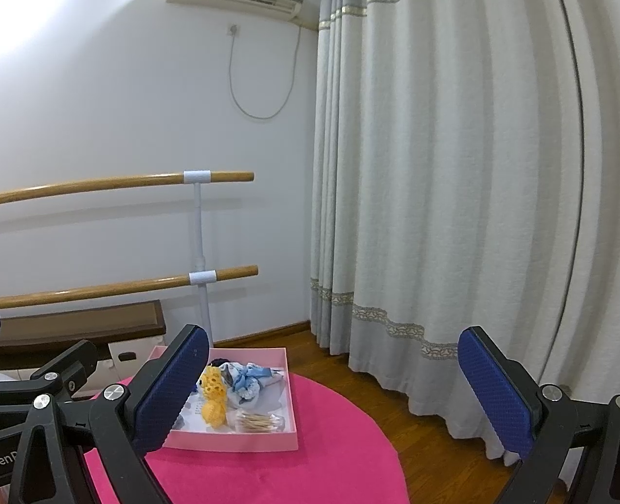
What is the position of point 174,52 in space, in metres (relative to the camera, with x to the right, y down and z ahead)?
(-0.680, -0.965, 1.129)

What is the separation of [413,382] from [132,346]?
130.2cm

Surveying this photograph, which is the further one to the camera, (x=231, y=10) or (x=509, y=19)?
(x=231, y=10)

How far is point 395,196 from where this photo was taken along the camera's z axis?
3.533 feet

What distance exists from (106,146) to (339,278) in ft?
4.295

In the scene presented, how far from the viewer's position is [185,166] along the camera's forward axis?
4.387 feet

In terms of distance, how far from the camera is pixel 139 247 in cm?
131.9

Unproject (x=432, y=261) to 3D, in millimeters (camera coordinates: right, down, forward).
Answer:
(432, 34, 999)

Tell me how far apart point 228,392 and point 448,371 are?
0.912 m

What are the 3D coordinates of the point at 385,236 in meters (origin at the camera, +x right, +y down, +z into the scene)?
(0.312, -0.062, 1.216)

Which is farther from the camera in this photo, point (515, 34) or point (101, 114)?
point (101, 114)

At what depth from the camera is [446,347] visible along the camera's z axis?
98.6 cm

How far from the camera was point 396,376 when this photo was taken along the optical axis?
1.244m

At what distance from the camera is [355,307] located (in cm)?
135.7

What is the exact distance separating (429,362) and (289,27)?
5.887ft

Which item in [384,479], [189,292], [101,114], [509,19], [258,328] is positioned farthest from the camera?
[258,328]

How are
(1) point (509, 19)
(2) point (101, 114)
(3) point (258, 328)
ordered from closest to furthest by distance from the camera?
(1) point (509, 19) → (2) point (101, 114) → (3) point (258, 328)

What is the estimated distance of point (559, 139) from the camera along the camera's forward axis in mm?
593

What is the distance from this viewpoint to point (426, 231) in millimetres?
1039

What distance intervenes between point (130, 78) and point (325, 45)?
974 mm

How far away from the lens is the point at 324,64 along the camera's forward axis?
127.0 centimetres

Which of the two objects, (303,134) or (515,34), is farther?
(303,134)

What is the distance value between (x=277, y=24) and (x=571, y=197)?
159.4cm
